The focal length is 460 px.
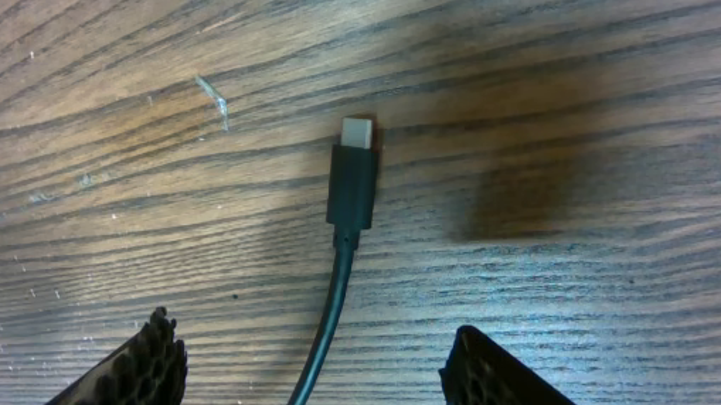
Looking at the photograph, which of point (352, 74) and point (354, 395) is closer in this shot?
point (352, 74)

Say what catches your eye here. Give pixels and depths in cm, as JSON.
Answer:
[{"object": "desk", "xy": [44, 68], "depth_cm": 13.2}]

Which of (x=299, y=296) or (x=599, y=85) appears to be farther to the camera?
(x=299, y=296)

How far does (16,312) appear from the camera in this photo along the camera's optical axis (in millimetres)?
175

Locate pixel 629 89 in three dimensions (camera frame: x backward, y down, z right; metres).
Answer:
(-0.099, -0.024, 0.056)

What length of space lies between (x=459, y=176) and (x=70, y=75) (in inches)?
4.63

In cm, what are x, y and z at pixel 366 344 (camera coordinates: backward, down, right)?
(-13.8, 4.2, 0.1)

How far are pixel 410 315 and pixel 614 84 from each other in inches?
2.97

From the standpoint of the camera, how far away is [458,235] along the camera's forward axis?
4.69 inches

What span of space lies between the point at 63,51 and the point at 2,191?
0.206 ft

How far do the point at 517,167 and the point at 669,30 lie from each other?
39 mm

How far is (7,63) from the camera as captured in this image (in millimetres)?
135

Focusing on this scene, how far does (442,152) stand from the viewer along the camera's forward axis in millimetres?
113

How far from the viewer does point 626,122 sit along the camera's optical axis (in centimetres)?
10.1

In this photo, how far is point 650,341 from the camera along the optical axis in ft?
0.38

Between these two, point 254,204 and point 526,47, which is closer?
point 526,47

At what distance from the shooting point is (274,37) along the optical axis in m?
0.11

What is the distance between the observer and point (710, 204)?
0.339 ft
